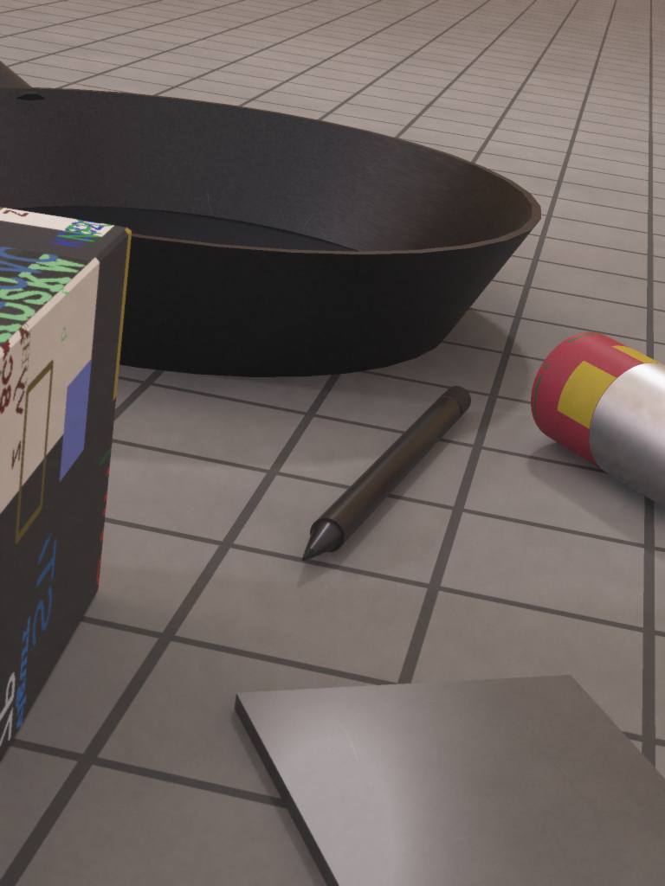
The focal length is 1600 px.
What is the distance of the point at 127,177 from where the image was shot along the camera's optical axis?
64.0 cm

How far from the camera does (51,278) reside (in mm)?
264

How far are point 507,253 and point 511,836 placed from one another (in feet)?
0.899

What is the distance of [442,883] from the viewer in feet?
0.814

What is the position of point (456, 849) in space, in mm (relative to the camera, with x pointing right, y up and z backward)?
(20, -66, -257)

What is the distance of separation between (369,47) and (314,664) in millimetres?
1042

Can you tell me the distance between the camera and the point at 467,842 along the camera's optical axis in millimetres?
259

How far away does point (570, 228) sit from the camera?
28.97 inches

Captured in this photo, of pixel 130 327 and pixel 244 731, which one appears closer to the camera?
pixel 244 731

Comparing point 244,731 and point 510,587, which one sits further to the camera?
point 510,587

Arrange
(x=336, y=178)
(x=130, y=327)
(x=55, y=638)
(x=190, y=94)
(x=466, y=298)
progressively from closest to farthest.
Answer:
(x=55, y=638), (x=130, y=327), (x=466, y=298), (x=336, y=178), (x=190, y=94)

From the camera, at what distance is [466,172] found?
0.602 m

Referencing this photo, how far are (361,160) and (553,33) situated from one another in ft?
3.440

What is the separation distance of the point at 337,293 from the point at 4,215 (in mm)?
170

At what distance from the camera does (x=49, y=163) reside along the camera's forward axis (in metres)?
0.626

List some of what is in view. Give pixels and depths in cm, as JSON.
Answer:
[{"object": "pen", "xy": [385, 474], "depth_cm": 39.5}]

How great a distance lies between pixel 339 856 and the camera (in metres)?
0.251

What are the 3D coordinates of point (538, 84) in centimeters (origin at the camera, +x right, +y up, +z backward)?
(15.7, 27.3, -121.5)
